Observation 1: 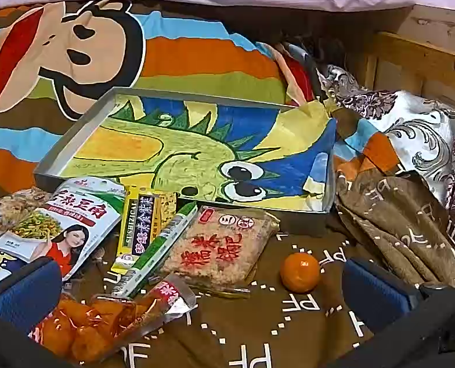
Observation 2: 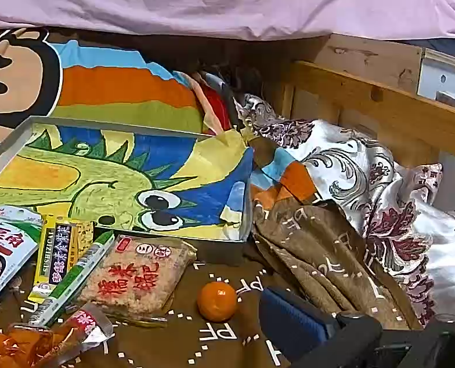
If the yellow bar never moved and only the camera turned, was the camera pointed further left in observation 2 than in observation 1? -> No.
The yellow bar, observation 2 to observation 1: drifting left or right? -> Right.
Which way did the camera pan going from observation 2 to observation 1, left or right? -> Left.
